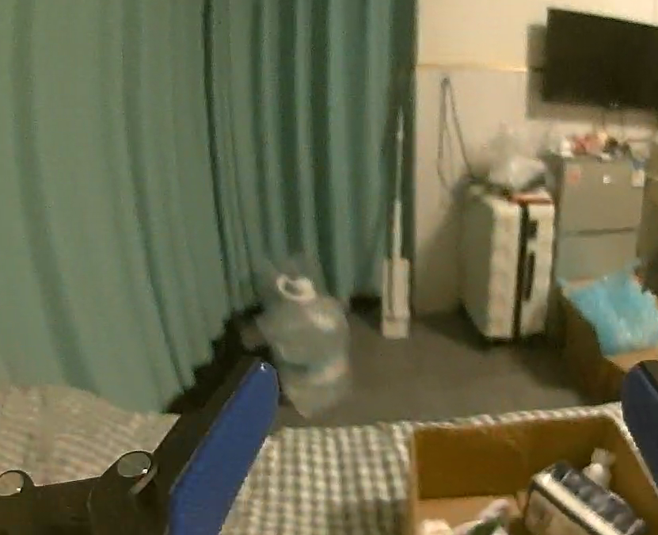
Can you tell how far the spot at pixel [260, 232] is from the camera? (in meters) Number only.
2.211

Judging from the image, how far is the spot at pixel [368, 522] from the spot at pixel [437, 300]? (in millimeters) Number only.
1854

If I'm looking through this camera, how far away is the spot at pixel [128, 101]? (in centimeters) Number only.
131.1

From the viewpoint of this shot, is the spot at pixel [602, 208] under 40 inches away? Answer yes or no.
No

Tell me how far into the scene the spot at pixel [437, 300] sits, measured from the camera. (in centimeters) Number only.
225.3

